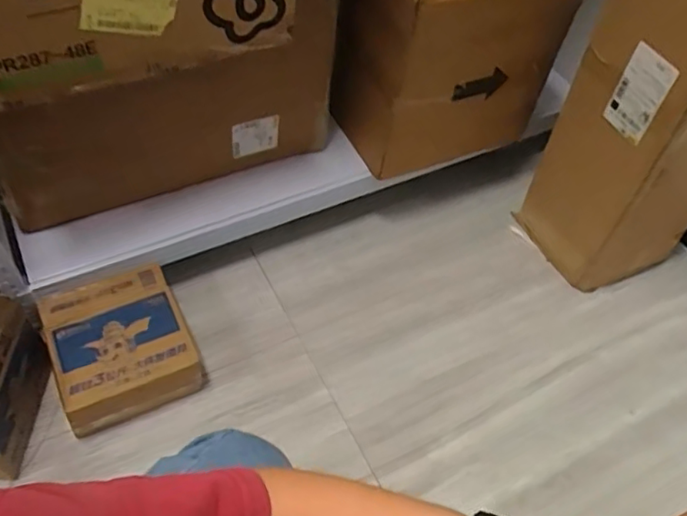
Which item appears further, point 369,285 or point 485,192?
point 485,192

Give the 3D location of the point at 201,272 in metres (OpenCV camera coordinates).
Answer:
(-0.274, 0.027, 1.152)

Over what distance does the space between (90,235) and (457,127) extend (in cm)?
65.4

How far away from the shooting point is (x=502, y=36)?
3.103 feet

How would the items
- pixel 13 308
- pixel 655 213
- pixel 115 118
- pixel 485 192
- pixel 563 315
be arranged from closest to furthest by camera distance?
pixel 115 118 → pixel 13 308 → pixel 655 213 → pixel 563 315 → pixel 485 192

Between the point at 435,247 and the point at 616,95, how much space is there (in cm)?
43.5

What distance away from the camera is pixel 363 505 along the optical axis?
1.174 ft

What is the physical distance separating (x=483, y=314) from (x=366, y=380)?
0.273 meters

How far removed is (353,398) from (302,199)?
36.1 cm

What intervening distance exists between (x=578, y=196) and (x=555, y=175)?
0.216ft

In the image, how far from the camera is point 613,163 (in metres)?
1.028

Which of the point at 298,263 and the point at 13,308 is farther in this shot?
the point at 298,263

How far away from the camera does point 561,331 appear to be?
1.132 m

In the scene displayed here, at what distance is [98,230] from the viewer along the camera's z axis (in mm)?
997

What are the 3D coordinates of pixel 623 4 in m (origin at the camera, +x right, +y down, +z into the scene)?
(0.396, -0.359, 0.878)

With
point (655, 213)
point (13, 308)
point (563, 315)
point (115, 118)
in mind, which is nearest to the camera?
point (115, 118)

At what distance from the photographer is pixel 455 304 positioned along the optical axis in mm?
1160

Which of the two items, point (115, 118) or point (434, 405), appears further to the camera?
point (434, 405)

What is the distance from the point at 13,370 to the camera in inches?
39.13

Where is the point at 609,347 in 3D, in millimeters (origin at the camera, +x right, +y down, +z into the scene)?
(479, 161, 1115)

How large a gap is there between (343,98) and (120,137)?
0.362 metres

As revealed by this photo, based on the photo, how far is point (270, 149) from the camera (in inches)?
42.76

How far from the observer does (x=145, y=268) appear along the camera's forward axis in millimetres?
985
